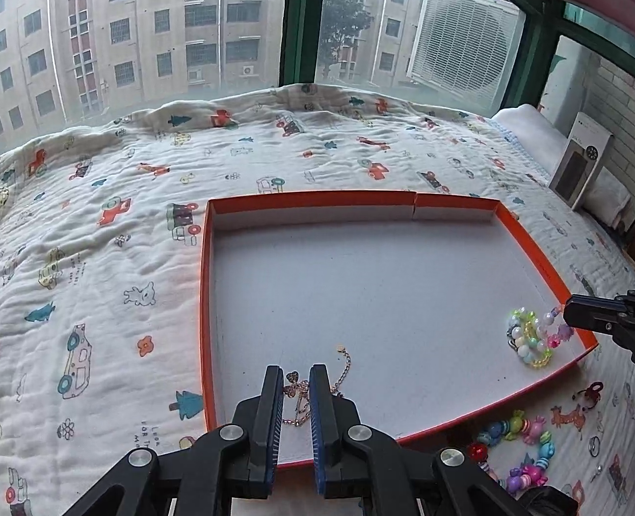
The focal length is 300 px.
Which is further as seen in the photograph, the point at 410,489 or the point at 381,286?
the point at 381,286

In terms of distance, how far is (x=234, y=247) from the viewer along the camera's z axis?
0.748 ft

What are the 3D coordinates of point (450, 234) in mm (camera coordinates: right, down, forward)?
(131, -26, 278)

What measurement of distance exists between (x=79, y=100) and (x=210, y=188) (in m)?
0.298

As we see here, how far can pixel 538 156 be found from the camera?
20.03 inches

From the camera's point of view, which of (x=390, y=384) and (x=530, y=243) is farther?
(x=530, y=243)

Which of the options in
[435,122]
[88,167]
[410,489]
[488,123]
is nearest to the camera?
[410,489]

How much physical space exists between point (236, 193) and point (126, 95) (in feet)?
0.916

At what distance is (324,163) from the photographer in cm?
33.7

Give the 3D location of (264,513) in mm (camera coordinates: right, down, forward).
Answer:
(-24, 124, 106)

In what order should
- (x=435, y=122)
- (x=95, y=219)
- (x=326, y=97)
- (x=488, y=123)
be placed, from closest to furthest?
(x=95, y=219) → (x=326, y=97) → (x=435, y=122) → (x=488, y=123)

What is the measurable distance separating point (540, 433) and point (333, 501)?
145 mm

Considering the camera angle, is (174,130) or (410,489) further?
(174,130)

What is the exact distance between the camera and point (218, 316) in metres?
0.184

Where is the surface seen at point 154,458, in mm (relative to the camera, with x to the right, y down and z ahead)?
(-39, 47, 53)

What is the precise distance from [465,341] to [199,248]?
8.38 inches

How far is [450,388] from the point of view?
0.167 metres

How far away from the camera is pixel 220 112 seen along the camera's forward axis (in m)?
0.389

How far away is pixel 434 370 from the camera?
6.90 inches

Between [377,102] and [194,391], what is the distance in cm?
52.1

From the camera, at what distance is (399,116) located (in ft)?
1.649

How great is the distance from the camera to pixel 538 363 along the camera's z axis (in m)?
0.181

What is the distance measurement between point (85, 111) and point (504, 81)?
0.923m
